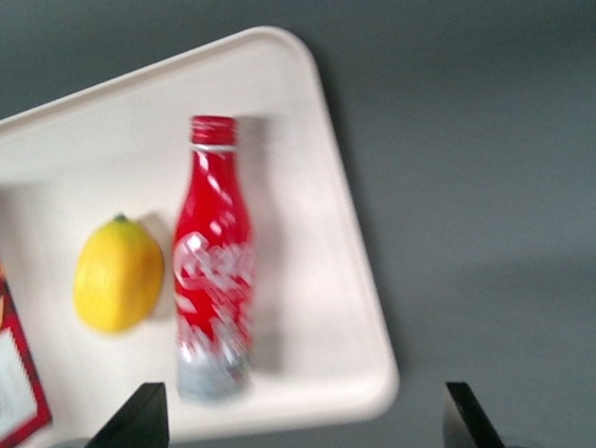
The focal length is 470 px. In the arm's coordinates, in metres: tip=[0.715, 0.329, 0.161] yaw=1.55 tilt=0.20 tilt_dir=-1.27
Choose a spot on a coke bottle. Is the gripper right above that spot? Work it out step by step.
Coke bottle: pixel (215, 247)
Where the gripper would land: (364, 258)
Gap right in the image ≈ -0.089 m
Gap up in the image ≈ 0.017 m
Image right, in the arm's axes = (cos(yaw), sin(yaw)) = (cos(1.55), sin(1.55)) = (0.021, 1.000)
Image up, in the arm's axes = (-sin(yaw), cos(yaw)) = (-1.000, 0.021)
Move = gap right × image right + gap up × image up = -0.089 × (0.021, 1.000) + 0.017 × (-1.000, 0.021) = (-0.019, -0.089) m
Target = tip + move = (0.715, 0.329) + (-0.019, -0.089) = (0.696, 0.240) m
Distance to move = √((-0.019)² + (-0.089)²) = 0.091 m
Lined up (within 0.02 m)? 0.091 ≥ 0.02, so no
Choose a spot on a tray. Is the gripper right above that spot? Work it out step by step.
Tray: pixel (100, 153)
Where the gripper would land: (364, 258)
Gap right in the image ≈ -0.197 m
Gap up in the image ≈ 0.076 m
Image right, in the arm's axes = (cos(yaw), sin(yaw)) = (cos(1.55), sin(1.55)) = (0.021, 1.000)
Image up, in the arm's axes = (-sin(yaw), cos(yaw)) = (-1.000, 0.021)
Move = gap right × image right + gap up × image up = -0.197 × (0.021, 1.000) + 0.076 × (-1.000, 0.021) = (-0.080, -0.195) m
Target = tip + move = (0.715, 0.329) + (-0.080, -0.195) = (0.635, 0.134) m
Distance to move = √((-0.080)² + (-0.195)²) = 0.211 m
Lined up (within 0.02 m)? 0.211 ≥ 0.02, so no
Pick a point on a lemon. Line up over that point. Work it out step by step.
Lemon: pixel (120, 272)
Where the gripper would land: (364, 258)
Gap right in the image ≈ -0.159 m
Gap up in the image ≈ -0.002 m
Image right, in the arm's axes = (cos(yaw), sin(yaw)) = (cos(1.55), sin(1.55)) = (0.021, 1.000)
Image up, in the arm's axes = (-sin(yaw), cos(yaw)) = (-1.000, 0.021)
Move = gap right × image right + gap up × image up = -0.159 × (0.021, 1.000) + (-0.002) × (-1.000, 0.021) = (-0.001, -0.159) m
Target = tip + move = (0.715, 0.329) + (-0.001, -0.159) = (0.714, 0.170) m
Distance to move = √((-0.001)² + (-0.159)²) = 0.159 m
Lined up already (within 0.02 m)? 0.159 ≥ 0.02, so no
